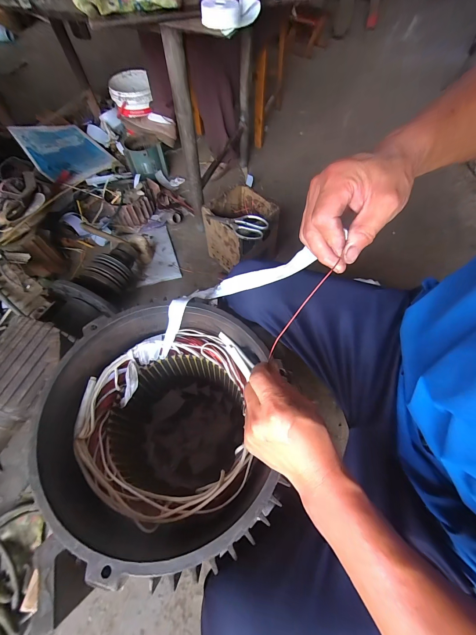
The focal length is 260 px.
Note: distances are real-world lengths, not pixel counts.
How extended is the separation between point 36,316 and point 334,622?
100.7 centimetres

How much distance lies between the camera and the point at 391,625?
0.198m

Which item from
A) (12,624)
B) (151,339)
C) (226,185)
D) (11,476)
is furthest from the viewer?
(226,185)

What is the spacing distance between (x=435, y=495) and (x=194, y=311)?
40.4 centimetres

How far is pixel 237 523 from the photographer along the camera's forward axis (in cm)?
31.3

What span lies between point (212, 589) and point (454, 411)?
12.74 inches

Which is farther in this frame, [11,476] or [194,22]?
[11,476]

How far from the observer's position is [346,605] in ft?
0.913

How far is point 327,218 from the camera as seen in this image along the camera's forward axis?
0.234m

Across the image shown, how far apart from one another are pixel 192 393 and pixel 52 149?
1.350 metres

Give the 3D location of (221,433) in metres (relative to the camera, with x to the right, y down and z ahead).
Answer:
(-0.047, 0.327, 0.745)

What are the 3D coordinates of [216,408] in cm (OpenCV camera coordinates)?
(-6.7, 27.9, 80.9)

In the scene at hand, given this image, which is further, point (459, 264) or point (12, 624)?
point (459, 264)

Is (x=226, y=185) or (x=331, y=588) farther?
(x=226, y=185)

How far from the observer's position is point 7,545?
0.643 m

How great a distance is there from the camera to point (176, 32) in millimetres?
599

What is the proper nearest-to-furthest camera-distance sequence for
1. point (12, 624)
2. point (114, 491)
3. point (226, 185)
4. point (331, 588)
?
point (331, 588) < point (114, 491) < point (12, 624) < point (226, 185)

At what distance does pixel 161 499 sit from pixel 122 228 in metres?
1.119

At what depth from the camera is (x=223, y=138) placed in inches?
46.14

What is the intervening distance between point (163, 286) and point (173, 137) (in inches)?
29.68

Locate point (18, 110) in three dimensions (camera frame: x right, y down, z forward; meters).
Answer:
(-1.188, -1.119, 1.433)

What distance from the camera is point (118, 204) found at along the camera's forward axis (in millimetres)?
1130

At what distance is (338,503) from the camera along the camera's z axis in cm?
24.1
